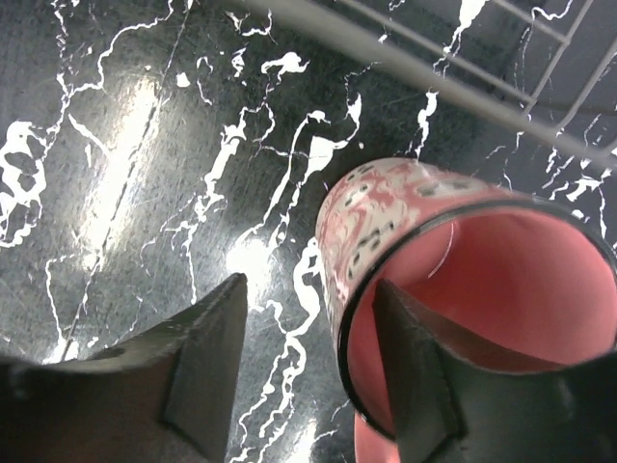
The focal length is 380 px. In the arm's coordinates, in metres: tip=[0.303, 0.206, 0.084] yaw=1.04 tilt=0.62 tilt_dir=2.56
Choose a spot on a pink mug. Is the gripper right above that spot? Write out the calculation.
Pink mug: at (497, 259)
Going straight down, the gripper lands at: (304, 237)
Offset right in the image ≈ 0.087 m
Offset up in the image ≈ 0.002 m
Image right, in the arm's axes = (cos(yaw), sin(yaw)) = (cos(1.04), sin(1.04)) = (0.506, 0.862)
Image up, in the arm's axes = (-sin(yaw), cos(yaw)) = (-0.862, 0.506)
Move = offset right * image right + offset up * image up = 0.087 * (0.506, 0.862) + 0.002 * (-0.862, 0.506) = (0.042, 0.076) m
Target = tip + move = (0.303, 0.206) + (0.042, 0.076) = (0.345, 0.282) m
Length of the move = sqrt(0.042^2 + 0.076^2) = 0.087 m
Lined up (within 0.02 m)? 0.087 >= 0.02, so no
